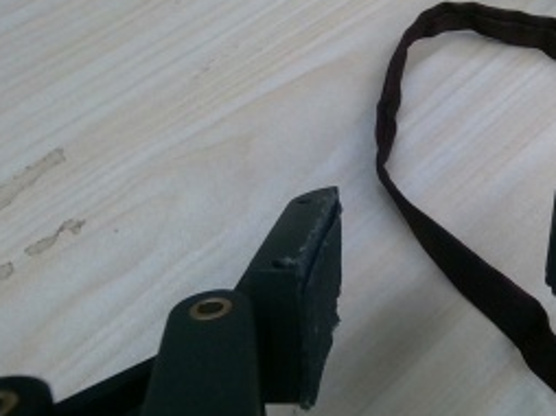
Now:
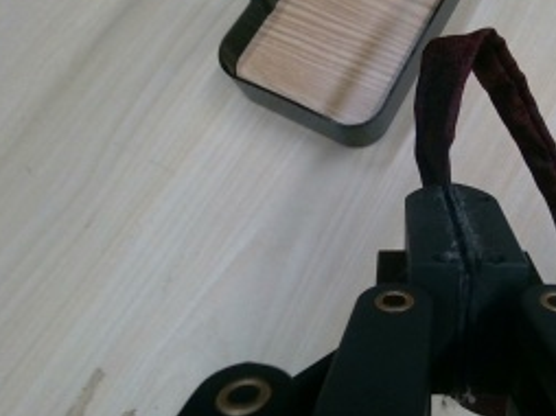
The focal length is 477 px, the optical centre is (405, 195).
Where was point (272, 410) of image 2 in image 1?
on the gripper
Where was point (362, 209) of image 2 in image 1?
[511, 67]
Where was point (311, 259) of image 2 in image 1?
[417, 107]
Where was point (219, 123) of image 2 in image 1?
out of view
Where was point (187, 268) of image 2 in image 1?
[237, 62]
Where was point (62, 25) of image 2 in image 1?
out of view
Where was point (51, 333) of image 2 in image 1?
[19, 82]
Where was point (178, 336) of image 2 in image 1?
[188, 143]
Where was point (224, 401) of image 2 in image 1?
on the gripper
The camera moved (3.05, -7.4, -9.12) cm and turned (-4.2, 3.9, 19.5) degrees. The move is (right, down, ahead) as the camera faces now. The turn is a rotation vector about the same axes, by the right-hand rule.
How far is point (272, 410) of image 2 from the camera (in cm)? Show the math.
In image 1: it moves with the camera, so can't triangulate
Depth by eye ≈ 5.6 cm
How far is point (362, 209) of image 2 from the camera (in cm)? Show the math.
In image 1: (511, 67)
Lens distortion: small
Corrected for the turn = (511, 67) rotated by (4.2, -3.9, -19.5) degrees = (425, 7)
Shift in y = 7 - 209 = -202 px
Pixels from centre = 7 - 195 = -188 px
Depth = (focal length * move down - pixels from centre * move ahead) / shift = (477 * (-7.4) - (-188) * (-9.12)) / (-202) = (-3529.8 - 1714.56) / (-202) = -5244.36 / (-202) = 26.0 cm
